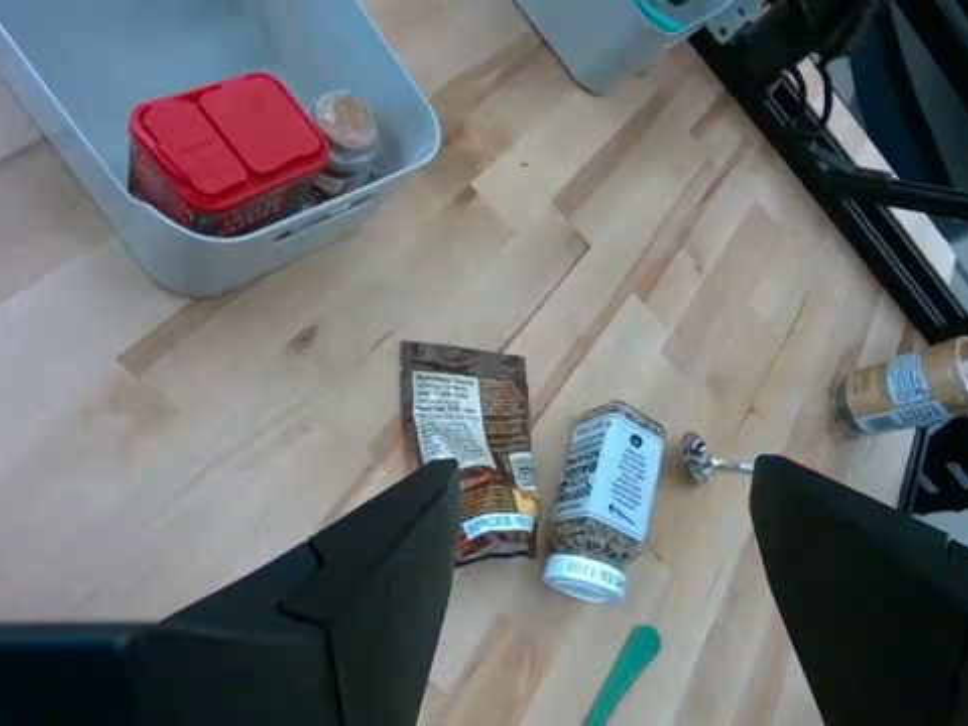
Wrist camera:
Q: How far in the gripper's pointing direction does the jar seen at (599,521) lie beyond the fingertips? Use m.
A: The remaining forward travel before the fingers are even with the jar seen at (599,521) is 0.204 m.
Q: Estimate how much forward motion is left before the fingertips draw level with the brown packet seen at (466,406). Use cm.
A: Measured along the approach axis, the fingertips are short of the brown packet seen at (466,406) by 24.2 cm.
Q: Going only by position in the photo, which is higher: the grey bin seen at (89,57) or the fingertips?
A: The grey bin seen at (89,57) is higher in the photo.
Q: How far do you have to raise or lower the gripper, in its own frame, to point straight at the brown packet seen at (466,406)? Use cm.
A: The gripper's vertical error to the brown packet seen at (466,406), expressed in its own frame, is 9.0 cm down.
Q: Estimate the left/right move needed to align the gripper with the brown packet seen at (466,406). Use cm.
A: Centering the tool tip on the brown packet seen at (466,406) calls for a sideways translation of 5.8 cm left.
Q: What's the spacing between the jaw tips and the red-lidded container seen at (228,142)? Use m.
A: The straight-line distance between the gripper tips and the red-lidded container seen at (228,142) is 0.224 m.
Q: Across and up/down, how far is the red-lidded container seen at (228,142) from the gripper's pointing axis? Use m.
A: The sideways and vertical offset from the gripper's axis to the red-lidded container seen at (228,142) is 0.136 m left and 0.052 m up.
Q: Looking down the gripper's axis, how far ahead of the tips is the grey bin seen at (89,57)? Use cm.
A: The fingertips would draw level with the grey bin seen at (89,57) after a forward move of 25.0 cm.
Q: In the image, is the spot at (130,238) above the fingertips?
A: Yes.
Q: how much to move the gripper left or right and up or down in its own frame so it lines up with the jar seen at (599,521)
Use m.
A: The in-plane displacement from the gripper axis to the jar seen at (599,521) amounts to 0.016 m right and 0.140 m down.
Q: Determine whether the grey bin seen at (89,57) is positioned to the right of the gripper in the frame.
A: No
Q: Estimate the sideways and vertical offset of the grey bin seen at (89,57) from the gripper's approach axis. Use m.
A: The alignment correction needed for the grey bin seen at (89,57) in the end effector's frame is 0.236 m left and 0.091 m up.
